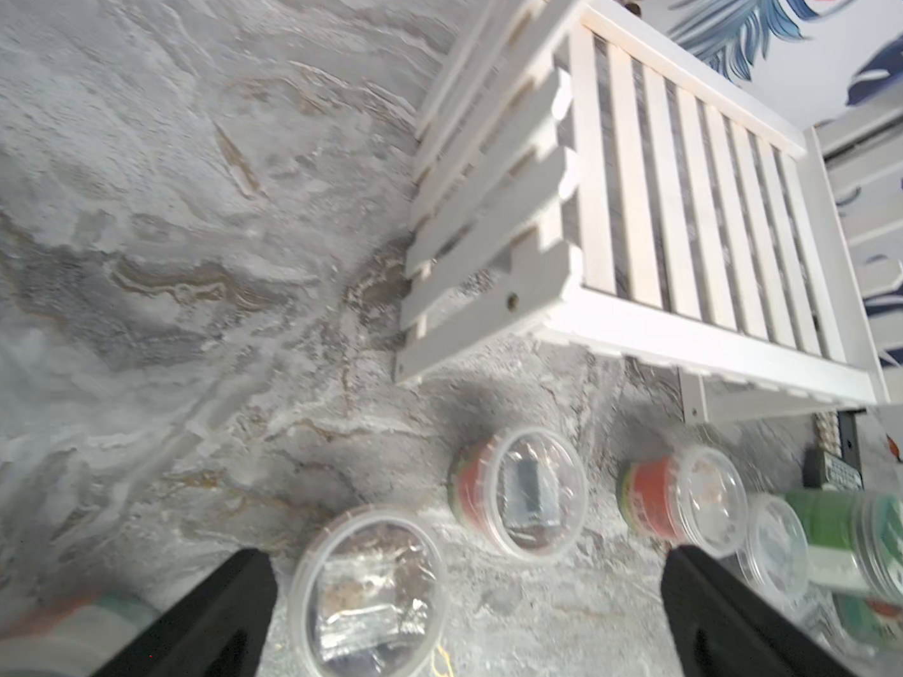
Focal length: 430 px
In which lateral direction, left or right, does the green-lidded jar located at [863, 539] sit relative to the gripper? It's right for the green-lidded jar located at [863, 539].
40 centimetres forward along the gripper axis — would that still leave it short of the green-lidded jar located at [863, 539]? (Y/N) N.
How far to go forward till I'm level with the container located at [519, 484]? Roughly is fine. Estimated 4 inches.
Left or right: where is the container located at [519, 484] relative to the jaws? I'd say right.
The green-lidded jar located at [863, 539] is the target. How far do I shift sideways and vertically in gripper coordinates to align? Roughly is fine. You'd move 13 inches right and 9 inches down.
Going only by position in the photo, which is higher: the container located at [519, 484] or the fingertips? The container located at [519, 484] is higher in the photo.
